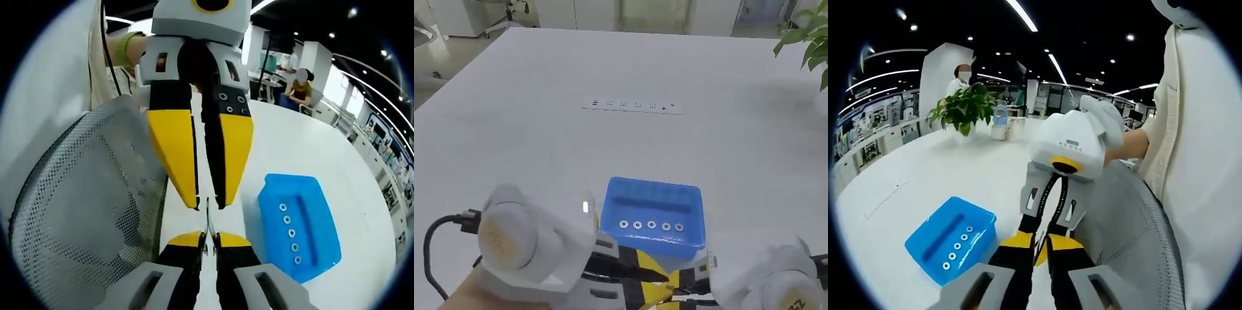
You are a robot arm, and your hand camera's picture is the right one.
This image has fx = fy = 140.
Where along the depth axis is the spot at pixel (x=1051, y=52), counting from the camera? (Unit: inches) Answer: The camera is separated from the spot at pixel (x=1051, y=52) by 108.3 in.
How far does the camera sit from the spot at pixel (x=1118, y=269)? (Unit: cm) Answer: From where the picture was taken, the spot at pixel (x=1118, y=269) is about 15.6 cm away.
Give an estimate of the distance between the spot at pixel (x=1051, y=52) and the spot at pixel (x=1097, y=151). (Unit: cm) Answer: Taking depth into account, the spot at pixel (x=1051, y=52) and the spot at pixel (x=1097, y=151) are 410.4 cm apart.
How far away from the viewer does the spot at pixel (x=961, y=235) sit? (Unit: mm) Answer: The spot at pixel (x=961, y=235) is at a depth of 221 mm.
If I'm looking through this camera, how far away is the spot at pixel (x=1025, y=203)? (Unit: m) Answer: From the viewpoint of this photo, the spot at pixel (x=1025, y=203) is 0.157 m away.
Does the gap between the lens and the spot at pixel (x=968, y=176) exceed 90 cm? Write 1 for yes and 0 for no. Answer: 0
